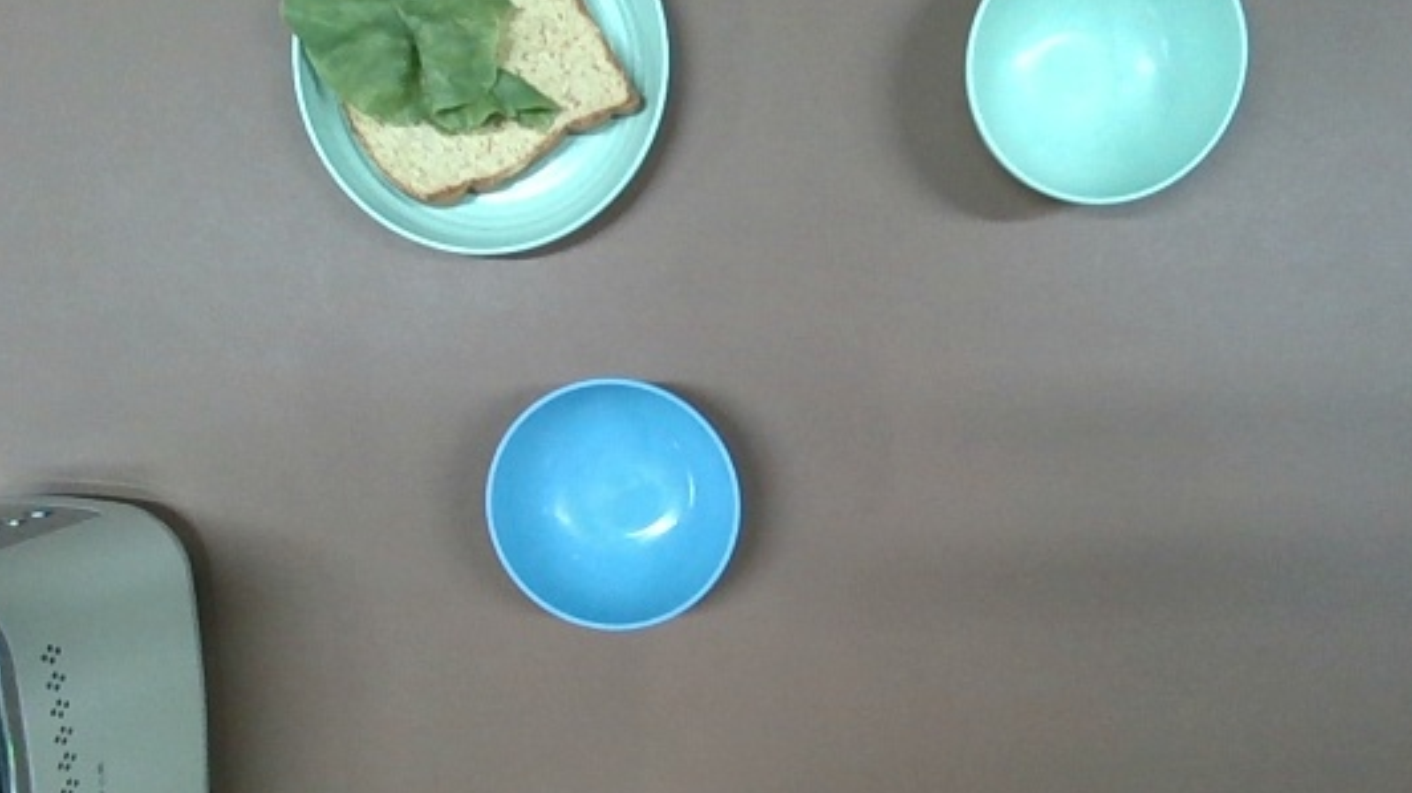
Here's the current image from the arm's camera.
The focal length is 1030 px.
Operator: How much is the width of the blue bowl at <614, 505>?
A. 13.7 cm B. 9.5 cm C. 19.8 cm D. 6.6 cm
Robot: A
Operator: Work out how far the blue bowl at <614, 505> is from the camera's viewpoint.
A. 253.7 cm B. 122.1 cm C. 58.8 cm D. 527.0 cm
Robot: C
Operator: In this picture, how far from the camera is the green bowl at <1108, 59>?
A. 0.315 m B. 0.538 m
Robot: B
